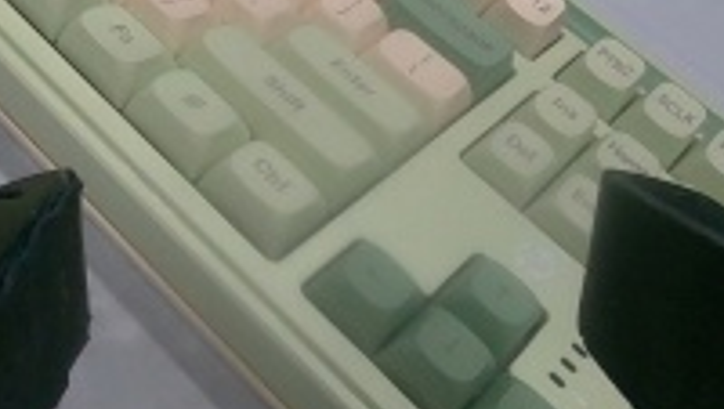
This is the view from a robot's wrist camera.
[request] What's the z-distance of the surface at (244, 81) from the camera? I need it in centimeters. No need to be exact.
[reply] The depth is 17 cm.
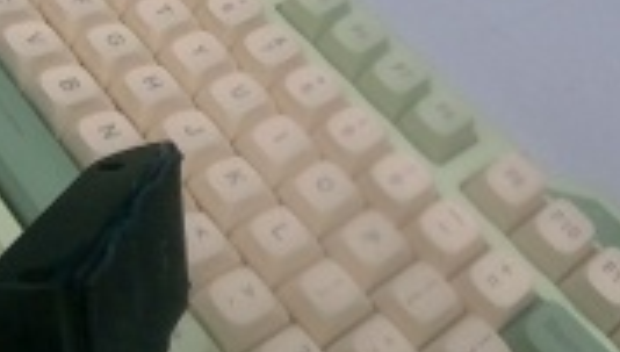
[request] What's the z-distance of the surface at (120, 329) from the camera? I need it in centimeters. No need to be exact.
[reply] The depth is 8 cm.
